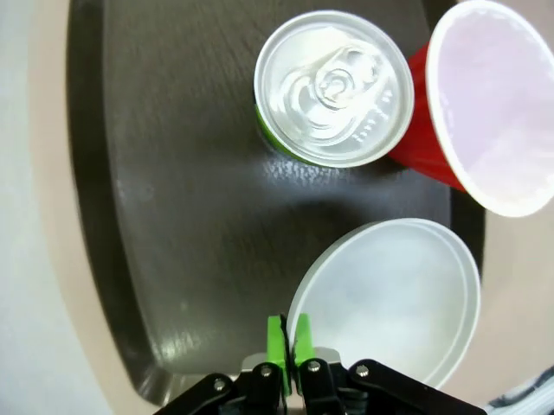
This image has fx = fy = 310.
- I want to know how far the bowl at pixel 389,298 is from the camera. Measure in centimetres. A rough figure will do.
- The bowl at pixel 389,298 sits about 17 cm away.
- distance camera point 85,165
Measure in centimetres. A rough figure will do.
- Maybe 19 cm.
- Give me the range from the camera to point 127,319. Measure in centimetres. A rough figure will do.
- Close to 21 cm.
- Point 172,119: less than 9 cm from camera? (Y/N)
- N
- Estimate depth: point 337,201. Measure in centimetres. A rough figure will do.
- 22 cm.
- Estimate how far from the lens point 228,75 is. Measure in centimetres. A rough figure will do.
- It's about 19 cm away.
- Work out how far point 413,207 is from the camera's viewpoint. Measure in centimetres. A rough figure will do.
- I'd say 23 cm.
- Is distance camera to point 14,313 smaller than 46 cm? (Y/N)
- Y
